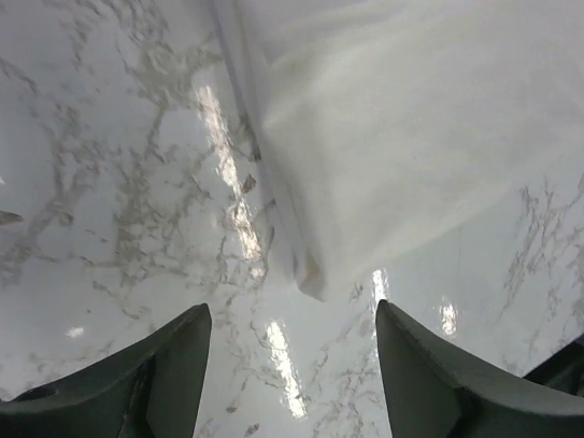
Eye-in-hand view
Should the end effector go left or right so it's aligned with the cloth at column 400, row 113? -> right
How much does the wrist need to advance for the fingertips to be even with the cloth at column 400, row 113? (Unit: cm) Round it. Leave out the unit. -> 9
